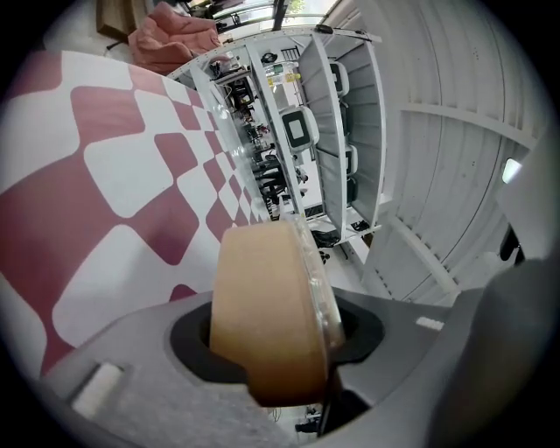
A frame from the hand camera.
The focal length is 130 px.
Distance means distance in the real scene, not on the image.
(1) Work out how far the spot at pixel (192,258) is from the spot at pixel (371,193).
Solution: Around 1797 millimetres.
(2) What distance is the spot at pixel (192,258) from the camera at?
Solution: Around 148 millimetres.
(3) Does the camera see the spot at pixel (287,167) from a shorter distance than the spot at pixel (371,193)? Write 1 for yes and 0 for no.
Solution: 1
(4) Of the spot at pixel (208,236) and the spot at pixel (376,250), which is a longer way from the camera?
Solution: The spot at pixel (376,250).
(5) Does the spot at pixel (328,104) appear closer to the camera than the spot at pixel (336,160) in this picture? Write 1 for yes and 0 for no.
Solution: 1
(6) Length of the straight line joining the spot at pixel (328,104) and the spot at pixel (336,160)?
Solution: Around 492 millimetres.
